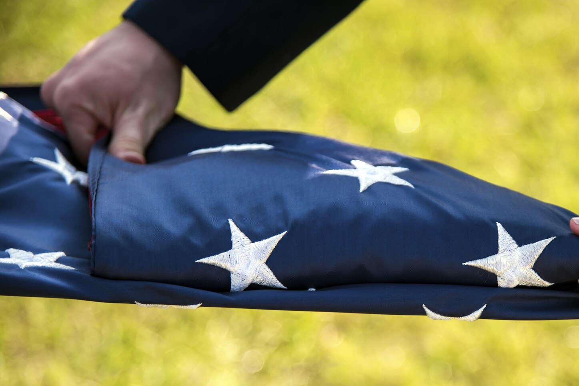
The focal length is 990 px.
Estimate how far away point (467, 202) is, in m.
0.609
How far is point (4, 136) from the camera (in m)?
0.660
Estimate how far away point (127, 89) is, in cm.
70.1
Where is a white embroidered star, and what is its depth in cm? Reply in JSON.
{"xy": [513, 261], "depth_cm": 59.4}
